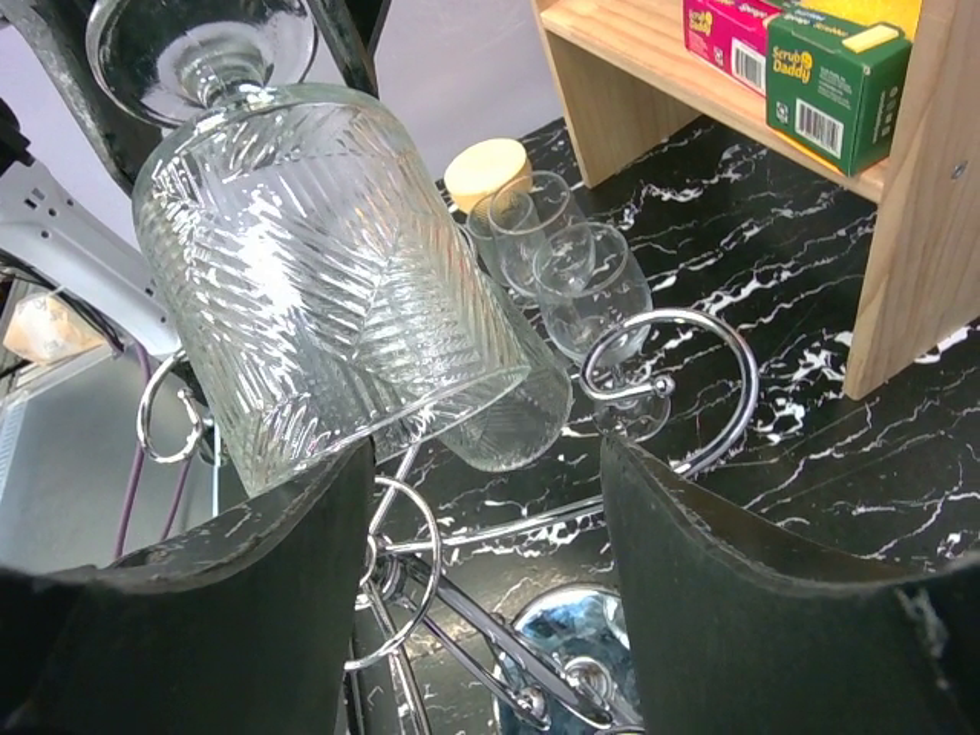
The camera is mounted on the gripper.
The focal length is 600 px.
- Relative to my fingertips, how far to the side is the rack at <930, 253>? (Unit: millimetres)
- Right 268 millimetres
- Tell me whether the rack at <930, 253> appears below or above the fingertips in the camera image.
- Above
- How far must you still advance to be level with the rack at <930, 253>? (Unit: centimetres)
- 20.7 centimetres
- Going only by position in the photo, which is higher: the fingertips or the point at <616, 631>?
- The fingertips
